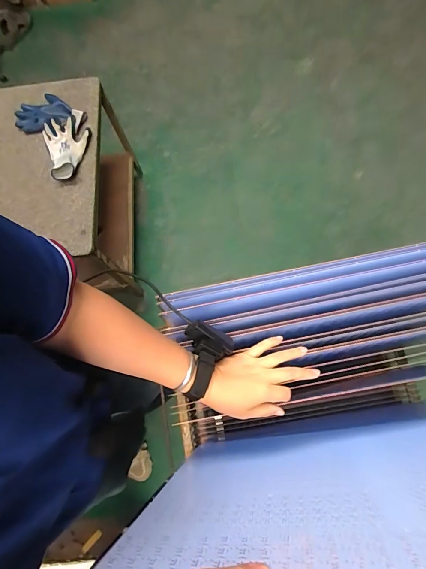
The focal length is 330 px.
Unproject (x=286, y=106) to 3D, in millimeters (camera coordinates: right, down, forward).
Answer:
(347, -835, 1557)

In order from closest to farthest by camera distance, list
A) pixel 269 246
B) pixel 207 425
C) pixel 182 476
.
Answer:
pixel 182 476, pixel 207 425, pixel 269 246

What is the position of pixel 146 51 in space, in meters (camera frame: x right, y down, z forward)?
(-0.305, -1.073, 1.530)

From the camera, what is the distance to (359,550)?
282 millimetres

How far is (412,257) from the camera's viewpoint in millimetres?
530

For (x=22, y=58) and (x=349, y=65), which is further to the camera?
(x=22, y=58)

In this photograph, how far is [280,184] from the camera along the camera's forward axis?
1.496 m

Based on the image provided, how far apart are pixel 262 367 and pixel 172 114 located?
146.7 centimetres

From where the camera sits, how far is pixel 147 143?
1607 millimetres

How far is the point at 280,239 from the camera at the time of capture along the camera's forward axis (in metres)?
1.454

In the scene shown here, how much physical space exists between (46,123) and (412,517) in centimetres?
115.4

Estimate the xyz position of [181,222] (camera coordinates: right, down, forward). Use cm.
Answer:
(-13.8, -26.6, 143.8)

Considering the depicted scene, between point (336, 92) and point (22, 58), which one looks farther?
point (22, 58)

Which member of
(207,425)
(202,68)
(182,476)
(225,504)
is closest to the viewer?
(225,504)

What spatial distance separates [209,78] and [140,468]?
1.705 meters

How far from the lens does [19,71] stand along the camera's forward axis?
5.708 ft

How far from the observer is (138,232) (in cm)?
142.5

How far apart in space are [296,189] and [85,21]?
4.381 ft

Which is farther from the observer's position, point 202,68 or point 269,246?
point 202,68

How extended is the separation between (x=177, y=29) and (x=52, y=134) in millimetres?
1093

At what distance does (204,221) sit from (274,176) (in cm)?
38.5

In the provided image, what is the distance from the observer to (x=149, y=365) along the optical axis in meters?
0.406

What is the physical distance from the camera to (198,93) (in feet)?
5.211
